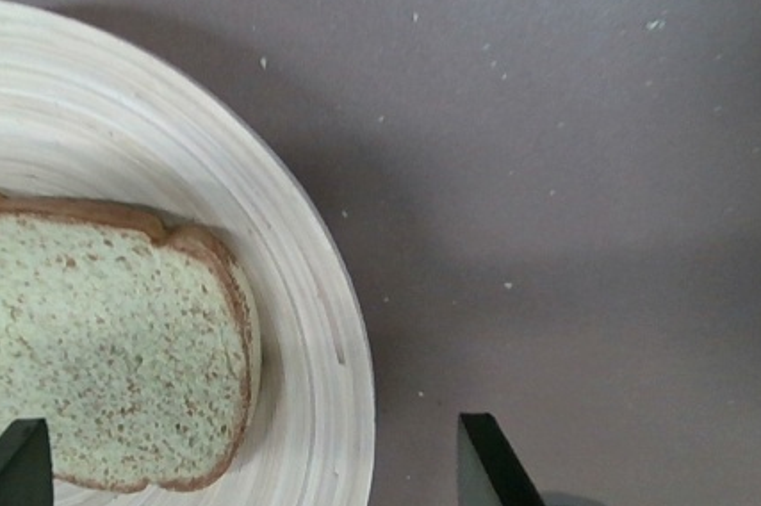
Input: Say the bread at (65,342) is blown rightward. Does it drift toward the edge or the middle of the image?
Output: The middle.
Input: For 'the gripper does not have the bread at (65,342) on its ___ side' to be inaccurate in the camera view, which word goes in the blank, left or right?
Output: Left.
